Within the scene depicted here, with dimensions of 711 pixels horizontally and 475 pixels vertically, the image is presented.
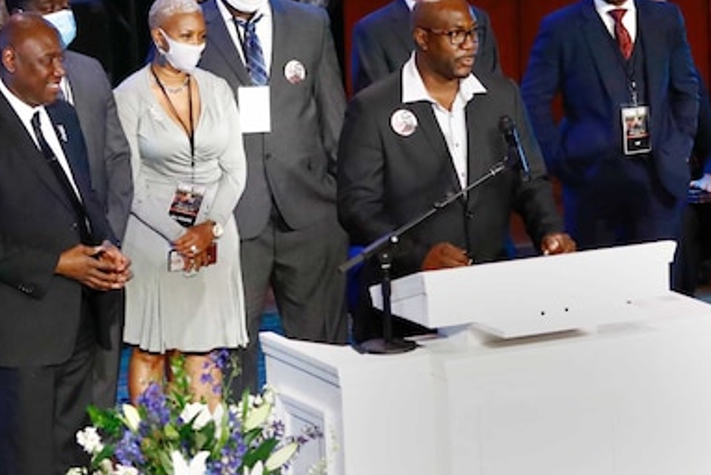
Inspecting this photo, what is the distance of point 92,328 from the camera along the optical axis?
1110 cm

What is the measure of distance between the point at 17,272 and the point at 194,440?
359 cm

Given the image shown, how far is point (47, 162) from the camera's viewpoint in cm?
1078

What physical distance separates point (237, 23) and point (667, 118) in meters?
1.96

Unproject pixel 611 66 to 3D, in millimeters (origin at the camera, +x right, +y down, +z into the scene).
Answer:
(831, -556, 14361)

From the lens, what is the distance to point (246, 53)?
1320 cm

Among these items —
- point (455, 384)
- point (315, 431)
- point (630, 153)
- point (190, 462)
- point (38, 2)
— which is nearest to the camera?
point (190, 462)

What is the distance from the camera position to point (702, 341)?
33.7ft

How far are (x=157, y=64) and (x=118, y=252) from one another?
141cm

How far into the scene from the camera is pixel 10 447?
35.8 feet

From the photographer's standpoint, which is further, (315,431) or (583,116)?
(583,116)

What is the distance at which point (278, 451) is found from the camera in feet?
23.9

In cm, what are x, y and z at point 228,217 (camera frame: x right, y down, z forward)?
(-35, -6, 1229)

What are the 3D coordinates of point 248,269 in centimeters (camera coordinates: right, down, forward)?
(-31, 9, 1300)

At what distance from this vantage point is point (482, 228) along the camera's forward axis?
37.2 feet

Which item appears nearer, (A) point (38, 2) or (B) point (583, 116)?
(A) point (38, 2)

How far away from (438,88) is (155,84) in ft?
3.75

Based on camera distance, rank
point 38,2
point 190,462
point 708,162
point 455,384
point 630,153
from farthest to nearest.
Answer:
point 708,162, point 630,153, point 38,2, point 455,384, point 190,462

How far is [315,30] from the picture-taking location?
13.4 meters

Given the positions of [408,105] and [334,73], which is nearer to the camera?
[408,105]

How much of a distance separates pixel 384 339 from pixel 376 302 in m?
0.28

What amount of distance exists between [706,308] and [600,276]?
0.52m

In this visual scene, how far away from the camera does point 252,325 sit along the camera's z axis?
1310 centimetres
